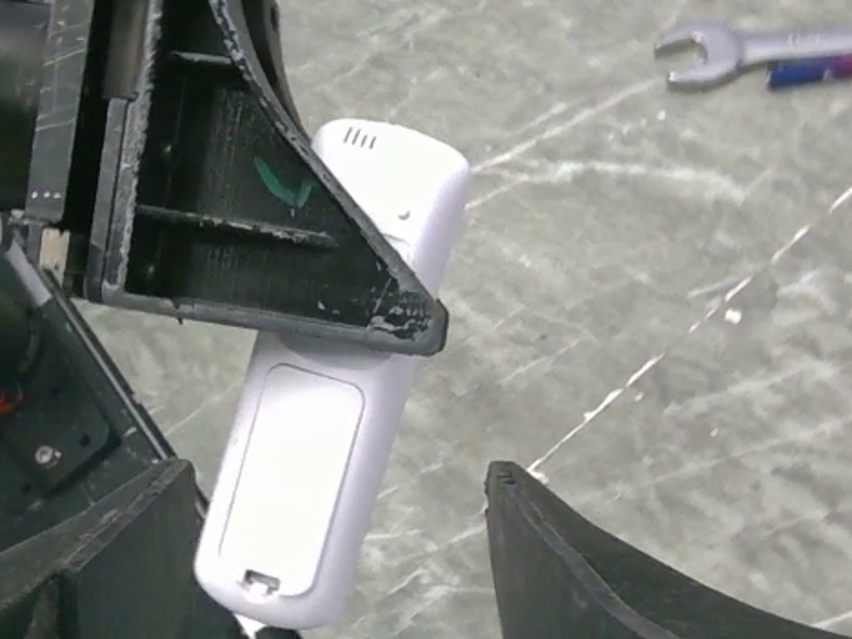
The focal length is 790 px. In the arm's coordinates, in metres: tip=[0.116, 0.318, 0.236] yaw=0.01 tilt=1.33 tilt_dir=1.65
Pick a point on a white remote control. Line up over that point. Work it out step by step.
White remote control: at (322, 400)
Going straight down, the gripper lands at: (490, 635)
Gap right in the picture ≈ -0.019 m
Gap up in the picture ≈ 0.037 m
Picture right, in the arm's axes = (cos(yaw), sin(yaw)) = (cos(0.01), sin(0.01)) = (1.000, 0.010)
Picture up, in the arm's axes = (-sin(yaw), cos(yaw)) = (-0.010, 1.000)
Move = gap right × picture right + gap up × picture up = -0.019 × (1.000, 0.010) + 0.037 × (-0.010, 1.000) = (-0.019, 0.037) m
New position = tip + move = (0.116, 0.318) + (-0.019, 0.037) = (0.097, 0.355) m
Length of the move = √((-0.019)² + 0.037²) = 0.042 m
Already lined up (within 0.02 m)? 0.042 ≥ 0.02, so no
